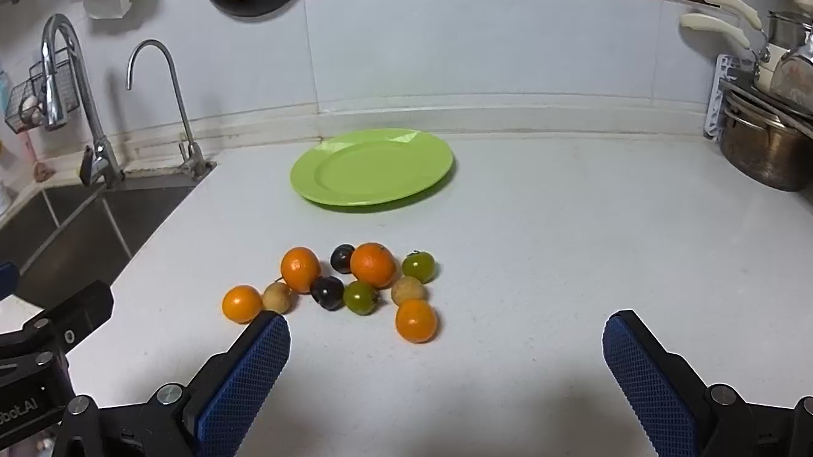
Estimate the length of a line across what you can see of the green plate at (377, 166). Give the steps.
Actual size ≈ 21.5 cm
Edge pixels: (291, 181), (451, 152)
Apparent size = √((451 - 291)² + (181 - 152)²) = 163 px
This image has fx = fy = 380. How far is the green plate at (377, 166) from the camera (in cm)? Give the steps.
Distance from the camera = focal length · actual size / apparent size = 380 · 21.5 / 163 = 50.1 cm
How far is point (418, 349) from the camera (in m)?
0.27
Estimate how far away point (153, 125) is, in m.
0.61
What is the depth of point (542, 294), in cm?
31.1
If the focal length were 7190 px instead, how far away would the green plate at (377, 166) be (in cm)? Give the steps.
Distance from the camera = focal length · actual size / apparent size = 7190 · 21.5 / 163 = 948.4 cm
